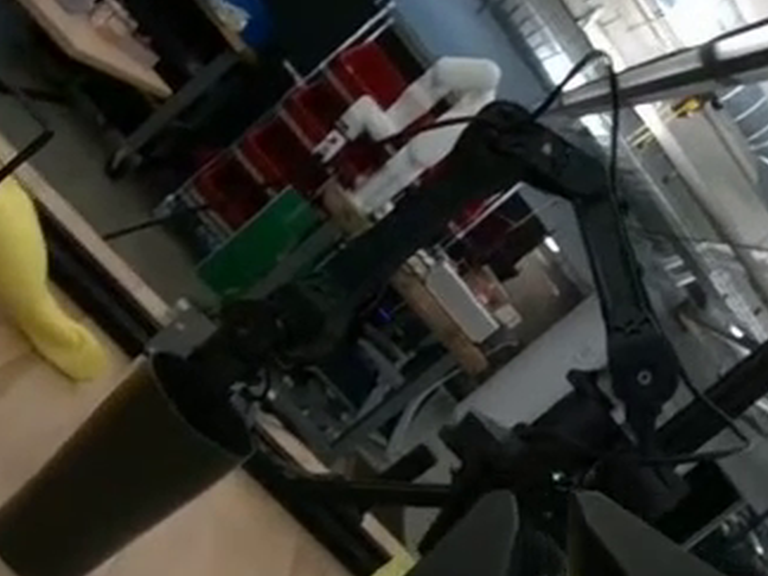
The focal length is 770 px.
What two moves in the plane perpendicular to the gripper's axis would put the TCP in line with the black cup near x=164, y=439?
left 17.0 cm and down 9.9 cm

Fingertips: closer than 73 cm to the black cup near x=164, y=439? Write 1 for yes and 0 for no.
1

